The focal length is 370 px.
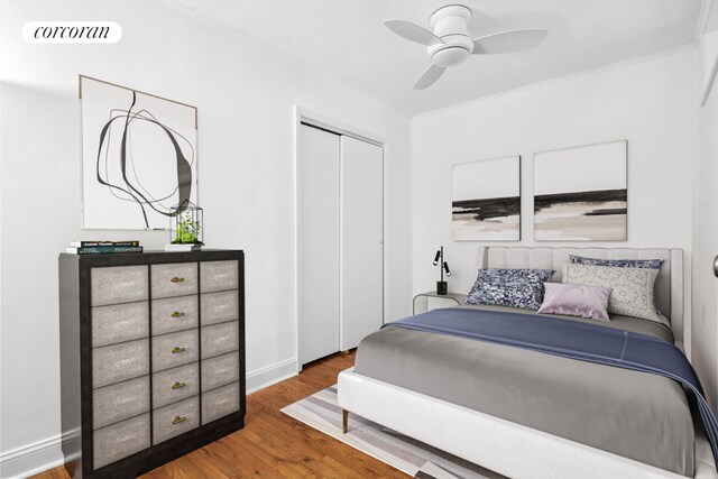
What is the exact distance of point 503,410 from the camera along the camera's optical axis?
1.68 metres

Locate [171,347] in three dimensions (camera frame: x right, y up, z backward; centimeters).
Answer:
(-100, -57, -197)

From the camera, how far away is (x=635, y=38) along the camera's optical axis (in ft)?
9.32

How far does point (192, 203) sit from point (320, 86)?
1690 mm

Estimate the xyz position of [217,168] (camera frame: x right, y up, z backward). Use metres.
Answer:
(-1.01, 0.50, -2.63)

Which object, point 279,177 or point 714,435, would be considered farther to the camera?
point 279,177

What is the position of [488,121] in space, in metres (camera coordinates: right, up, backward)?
(1.39, 1.27, -3.99)

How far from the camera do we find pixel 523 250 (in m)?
3.66

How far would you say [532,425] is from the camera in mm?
1601

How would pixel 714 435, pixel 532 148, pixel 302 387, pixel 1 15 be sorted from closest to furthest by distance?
1. pixel 714 435
2. pixel 1 15
3. pixel 302 387
4. pixel 532 148

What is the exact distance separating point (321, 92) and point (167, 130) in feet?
5.04

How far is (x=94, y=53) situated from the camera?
2078 millimetres

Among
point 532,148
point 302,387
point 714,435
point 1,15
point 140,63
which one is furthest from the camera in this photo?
point 532,148

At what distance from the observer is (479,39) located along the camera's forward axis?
236 cm

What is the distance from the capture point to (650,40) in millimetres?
2869

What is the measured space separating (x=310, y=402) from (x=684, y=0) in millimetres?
3640

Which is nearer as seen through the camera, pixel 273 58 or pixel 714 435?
pixel 714 435

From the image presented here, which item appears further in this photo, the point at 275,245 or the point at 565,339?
the point at 275,245

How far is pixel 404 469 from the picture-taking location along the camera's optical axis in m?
1.89

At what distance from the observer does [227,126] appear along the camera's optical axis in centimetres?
270

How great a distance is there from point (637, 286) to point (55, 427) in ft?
12.3

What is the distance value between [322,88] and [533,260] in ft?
8.51

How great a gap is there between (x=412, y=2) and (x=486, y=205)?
2228 mm
